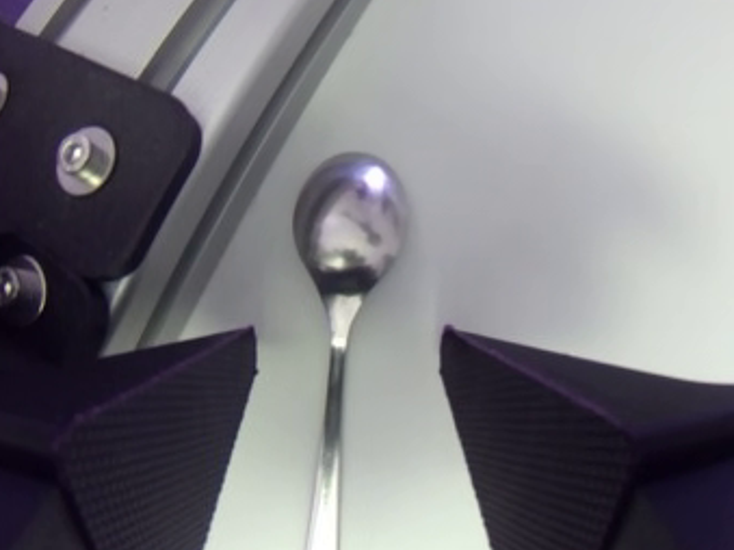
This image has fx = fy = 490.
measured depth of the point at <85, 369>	70 millimetres
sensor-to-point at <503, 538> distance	89 millimetres
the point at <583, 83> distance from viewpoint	132 millimetres
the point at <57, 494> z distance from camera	44 millimetres
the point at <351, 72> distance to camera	134 millimetres
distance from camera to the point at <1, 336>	77 millimetres
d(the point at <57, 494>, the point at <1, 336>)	50 millimetres
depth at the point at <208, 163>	95 millimetres
